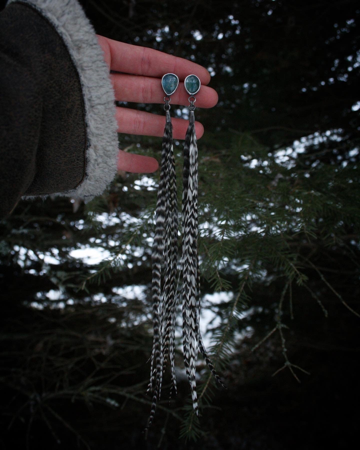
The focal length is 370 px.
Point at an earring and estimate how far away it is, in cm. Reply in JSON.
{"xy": [168, 257], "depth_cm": 25.3}
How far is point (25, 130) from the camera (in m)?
0.215
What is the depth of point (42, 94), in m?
0.221
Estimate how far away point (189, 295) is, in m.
0.238
